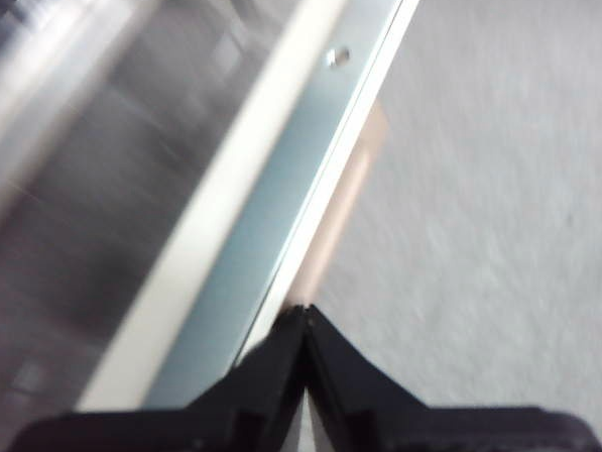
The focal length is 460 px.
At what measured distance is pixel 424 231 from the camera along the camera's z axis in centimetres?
25.2

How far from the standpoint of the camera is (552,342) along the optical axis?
0.24 m

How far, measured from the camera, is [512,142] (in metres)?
0.27

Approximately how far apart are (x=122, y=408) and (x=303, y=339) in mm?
47

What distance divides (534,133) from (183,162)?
0.21 metres

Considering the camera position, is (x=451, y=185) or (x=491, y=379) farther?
(x=451, y=185)

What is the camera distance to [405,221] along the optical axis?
0.830 ft

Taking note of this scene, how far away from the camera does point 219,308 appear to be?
0.12 meters

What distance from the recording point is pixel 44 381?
0.708 ft

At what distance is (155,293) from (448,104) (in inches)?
8.63

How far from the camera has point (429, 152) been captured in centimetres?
26.5

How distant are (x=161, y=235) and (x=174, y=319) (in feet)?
0.42

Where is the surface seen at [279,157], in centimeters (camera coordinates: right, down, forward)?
(-0.6, -1.8, 12.2)

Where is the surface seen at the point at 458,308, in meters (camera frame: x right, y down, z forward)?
(0.083, 0.044, 0.242)

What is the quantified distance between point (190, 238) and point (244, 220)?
0.051ft

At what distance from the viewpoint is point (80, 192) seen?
241 mm

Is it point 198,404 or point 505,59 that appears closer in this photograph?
point 198,404

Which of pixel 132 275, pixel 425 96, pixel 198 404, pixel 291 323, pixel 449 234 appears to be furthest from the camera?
pixel 425 96

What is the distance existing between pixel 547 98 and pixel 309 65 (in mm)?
217

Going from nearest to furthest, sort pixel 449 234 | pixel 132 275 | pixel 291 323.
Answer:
pixel 291 323, pixel 132 275, pixel 449 234

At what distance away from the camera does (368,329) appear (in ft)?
0.77

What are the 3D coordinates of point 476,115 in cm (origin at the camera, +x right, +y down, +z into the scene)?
(10.5, -6.6, 27.4)
